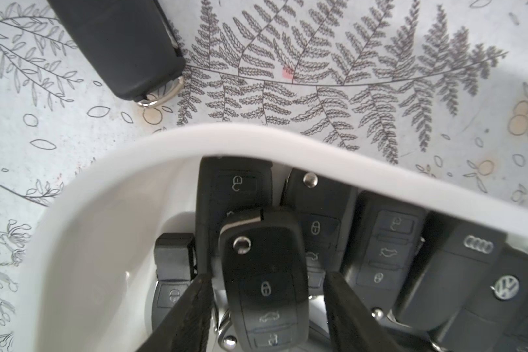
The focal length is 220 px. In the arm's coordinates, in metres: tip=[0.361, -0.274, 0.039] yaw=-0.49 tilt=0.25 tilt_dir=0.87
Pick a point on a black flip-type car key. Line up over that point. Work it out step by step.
Black flip-type car key: pixel (262, 247)
Where the gripper would land: (265, 282)
Gap right in the image ≈ -0.001 m
Gap up in the image ≈ 0.020 m
Image right, in the arm's axes = (cos(yaw), sin(yaw)) = (cos(-0.49), sin(-0.49)) = (0.882, -0.471)
Image up, in the arm's axes = (-sin(yaw), cos(yaw)) = (0.471, 0.882)
Move = gap right × image right + gap up × image up = -0.001 × (0.882, -0.471) + 0.020 × (0.471, 0.882) = (0.009, 0.018) m
Target = tip + move = (0.361, -0.274) + (0.009, 0.018) = (0.370, -0.256) m
Distance to move = √(0.009² + 0.018²) = 0.02012 m
Lined up before the move (within 0.02 m)? 0.02012 ≥ 0.02, so no
